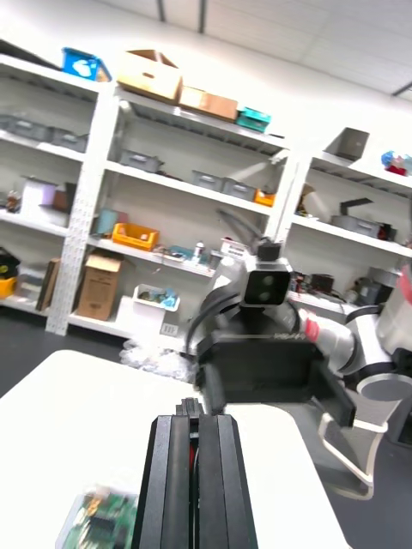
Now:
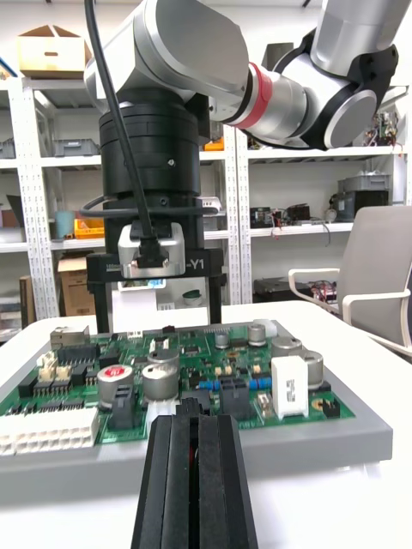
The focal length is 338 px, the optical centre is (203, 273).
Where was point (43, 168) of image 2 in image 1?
[105, 170]
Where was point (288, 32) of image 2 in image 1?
[371, 115]
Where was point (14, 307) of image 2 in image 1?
[36, 281]
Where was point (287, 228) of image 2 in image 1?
[306, 296]
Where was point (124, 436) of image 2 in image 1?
out of view
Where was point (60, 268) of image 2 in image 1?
[88, 263]
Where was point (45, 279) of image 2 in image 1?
[72, 266]
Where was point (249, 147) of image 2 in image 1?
[296, 212]
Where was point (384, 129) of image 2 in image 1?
out of view
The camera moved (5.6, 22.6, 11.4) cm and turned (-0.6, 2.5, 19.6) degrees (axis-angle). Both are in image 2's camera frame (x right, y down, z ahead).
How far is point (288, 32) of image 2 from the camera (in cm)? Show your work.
In image 1: (371, 115)
Lens distortion: too large to triangulate
Estimated depth ≈ 263.1 cm
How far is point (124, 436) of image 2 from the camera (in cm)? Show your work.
In image 1: out of view, so can't triangulate
Estimated depth ≈ 15.0 cm
